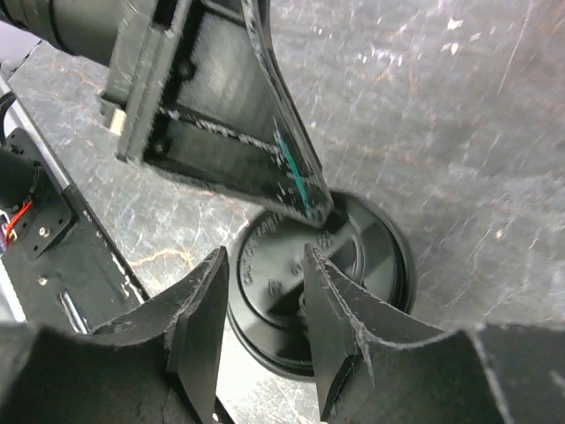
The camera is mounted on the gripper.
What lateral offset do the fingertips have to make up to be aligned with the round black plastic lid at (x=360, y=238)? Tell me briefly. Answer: Just about 0.042 m to the right.
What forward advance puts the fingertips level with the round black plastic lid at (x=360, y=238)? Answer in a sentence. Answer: The round black plastic lid at (x=360, y=238) is 0.017 m ahead.
